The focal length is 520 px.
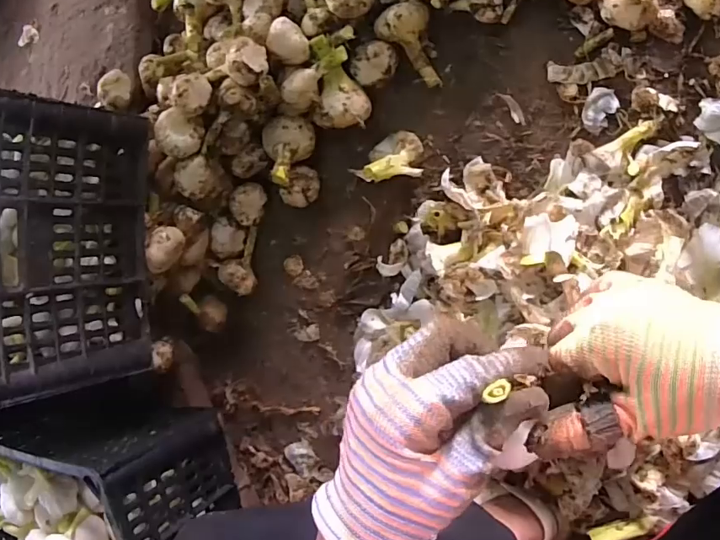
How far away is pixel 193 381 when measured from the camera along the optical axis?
0.667m

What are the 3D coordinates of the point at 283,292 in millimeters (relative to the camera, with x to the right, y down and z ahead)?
(-102, 29, 686)

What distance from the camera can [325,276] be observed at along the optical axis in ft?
2.172

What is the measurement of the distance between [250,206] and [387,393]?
0.478 meters

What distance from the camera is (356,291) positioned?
64.0 cm

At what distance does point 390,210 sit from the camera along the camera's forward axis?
62.9 cm

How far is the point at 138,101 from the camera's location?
0.715 meters

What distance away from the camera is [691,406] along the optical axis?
0.597 ft

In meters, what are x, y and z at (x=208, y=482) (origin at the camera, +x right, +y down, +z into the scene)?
(-0.203, 0.258, 0.593)

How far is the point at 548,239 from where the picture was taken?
460 mm

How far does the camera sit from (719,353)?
0.581 feet

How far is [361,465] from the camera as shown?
0.220 meters

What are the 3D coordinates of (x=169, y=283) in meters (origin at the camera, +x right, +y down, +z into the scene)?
(-0.255, 0.018, 0.653)
